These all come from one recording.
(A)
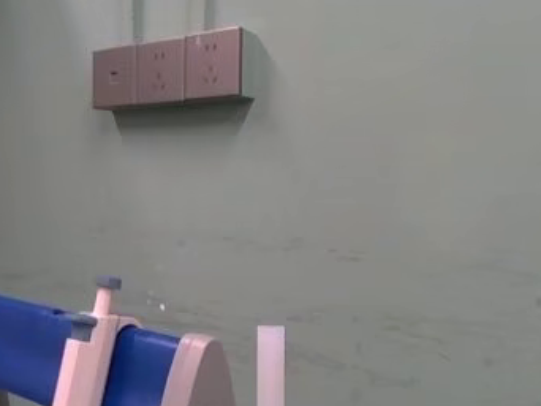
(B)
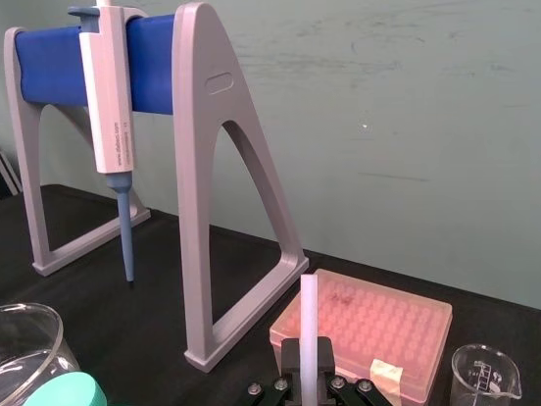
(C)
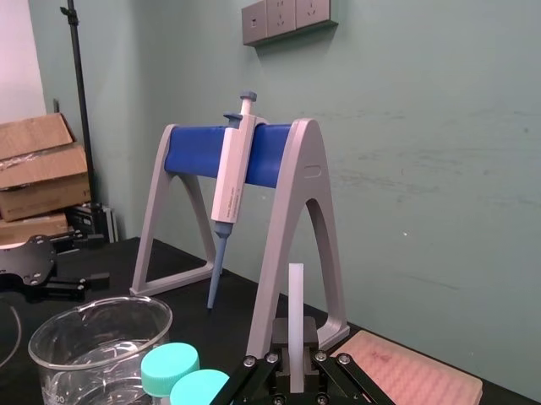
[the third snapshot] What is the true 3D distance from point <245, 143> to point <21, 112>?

Just about 242.3 cm.

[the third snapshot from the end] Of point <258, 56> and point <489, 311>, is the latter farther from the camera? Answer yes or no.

no

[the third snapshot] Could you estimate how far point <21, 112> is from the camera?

Point <21, 112> sits about 211.2 cm away.

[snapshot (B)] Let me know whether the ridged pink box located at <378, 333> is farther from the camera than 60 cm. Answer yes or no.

no

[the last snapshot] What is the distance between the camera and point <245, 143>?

Its depth is about 36.2 cm.

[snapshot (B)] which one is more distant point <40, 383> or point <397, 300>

Point <397, 300> is the more distant one.

